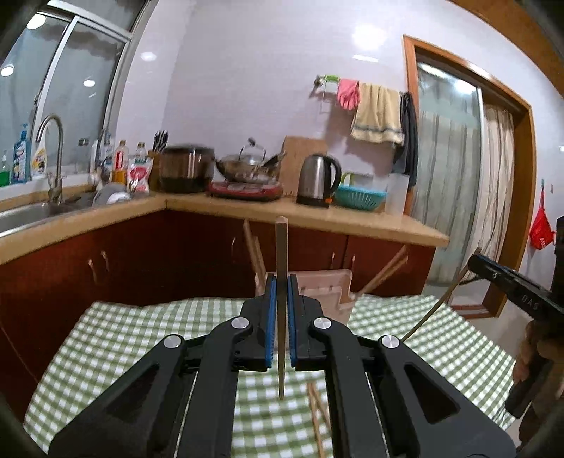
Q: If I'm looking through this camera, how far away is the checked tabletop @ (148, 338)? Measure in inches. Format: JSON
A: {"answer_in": 12.9}
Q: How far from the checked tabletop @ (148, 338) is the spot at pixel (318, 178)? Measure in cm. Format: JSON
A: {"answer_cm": 82.2}
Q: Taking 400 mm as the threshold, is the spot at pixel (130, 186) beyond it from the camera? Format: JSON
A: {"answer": true}
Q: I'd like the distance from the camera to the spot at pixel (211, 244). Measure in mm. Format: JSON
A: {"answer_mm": 810}
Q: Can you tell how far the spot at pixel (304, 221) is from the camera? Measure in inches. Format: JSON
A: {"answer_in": 28.3}
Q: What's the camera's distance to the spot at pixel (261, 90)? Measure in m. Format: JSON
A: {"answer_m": 1.166}
